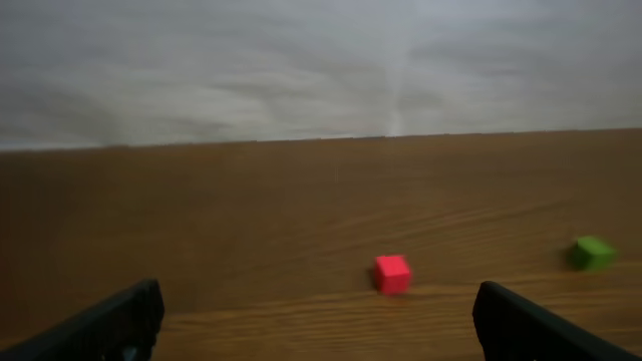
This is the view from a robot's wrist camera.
How wide is the pink cube at pixel (391, 273) from the gripper's point of view? Use a full sentence. Side to side, the width of the pink cube at pixel (391, 273) is about 0.036 m.
Estimate how far from the lens the pink cube at pixel (391, 273) is. Use a full sentence. The pink cube at pixel (391, 273) sits 0.309 m from the camera.
